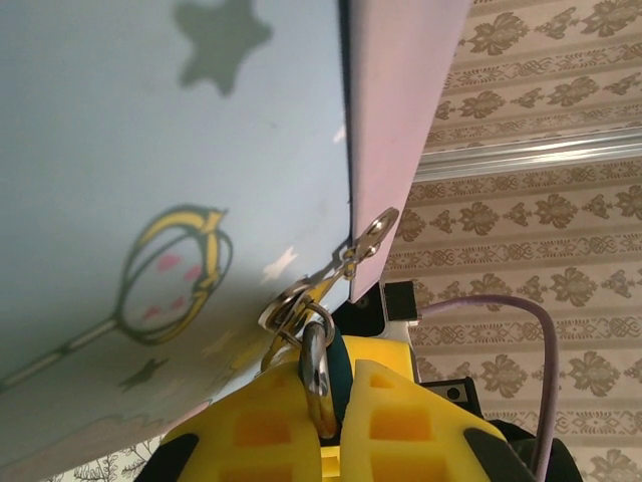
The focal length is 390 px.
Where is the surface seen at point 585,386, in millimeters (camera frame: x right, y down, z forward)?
(414, 229, 613)

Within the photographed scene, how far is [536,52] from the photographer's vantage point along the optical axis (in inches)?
21.05

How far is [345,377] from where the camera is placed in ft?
0.274

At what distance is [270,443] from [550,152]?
0.826 m

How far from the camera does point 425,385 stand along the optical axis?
0.659ft

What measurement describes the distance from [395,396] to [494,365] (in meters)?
0.660

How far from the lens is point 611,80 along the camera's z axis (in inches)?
23.14

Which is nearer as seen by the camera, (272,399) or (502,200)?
(272,399)

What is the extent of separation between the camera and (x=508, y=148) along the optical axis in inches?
29.17

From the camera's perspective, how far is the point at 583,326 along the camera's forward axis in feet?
2.104

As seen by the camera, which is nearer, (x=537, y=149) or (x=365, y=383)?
(x=365, y=383)

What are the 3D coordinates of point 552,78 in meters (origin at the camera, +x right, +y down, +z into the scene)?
(0.343, -0.245, 0.582)

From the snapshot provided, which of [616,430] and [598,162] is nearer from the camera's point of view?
[616,430]

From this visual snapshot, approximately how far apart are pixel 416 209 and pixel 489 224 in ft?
0.449

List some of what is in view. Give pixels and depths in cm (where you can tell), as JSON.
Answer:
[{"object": "metal ring", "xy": [286, 306]}, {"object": "padlock", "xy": [316, 367], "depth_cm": 7.5}, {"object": "pale blue tin", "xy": [151, 151]}]

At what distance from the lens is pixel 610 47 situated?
1.735ft

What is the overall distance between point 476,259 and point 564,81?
31.5 cm

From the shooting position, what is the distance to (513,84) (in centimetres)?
59.3
